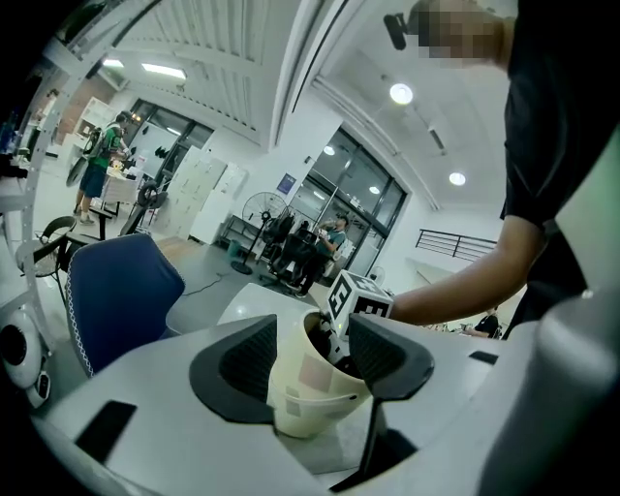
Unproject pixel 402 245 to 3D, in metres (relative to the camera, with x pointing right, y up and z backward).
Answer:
(3.269, -0.002, -4.964)

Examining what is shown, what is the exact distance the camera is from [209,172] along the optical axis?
2325 millimetres

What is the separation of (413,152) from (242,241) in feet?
19.311

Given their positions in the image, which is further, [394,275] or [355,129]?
[394,275]

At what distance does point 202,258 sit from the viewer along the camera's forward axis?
77.82 inches

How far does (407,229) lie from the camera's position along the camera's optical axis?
492.5 cm

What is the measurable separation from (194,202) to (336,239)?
2.830m

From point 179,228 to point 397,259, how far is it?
6414 millimetres

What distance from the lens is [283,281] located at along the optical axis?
2.794m

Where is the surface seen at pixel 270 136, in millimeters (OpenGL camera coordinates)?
(-811, 2037, -2287)

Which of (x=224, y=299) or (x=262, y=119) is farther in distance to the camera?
(x=262, y=119)

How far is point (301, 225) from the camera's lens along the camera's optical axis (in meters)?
3.448

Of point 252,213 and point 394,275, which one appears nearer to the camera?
point 252,213

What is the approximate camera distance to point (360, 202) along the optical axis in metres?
4.487

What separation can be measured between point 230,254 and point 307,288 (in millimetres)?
1659

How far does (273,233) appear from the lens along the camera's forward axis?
3228mm

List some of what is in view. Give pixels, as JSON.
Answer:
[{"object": "container", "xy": [302, 393]}]

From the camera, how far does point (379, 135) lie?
352.7 cm
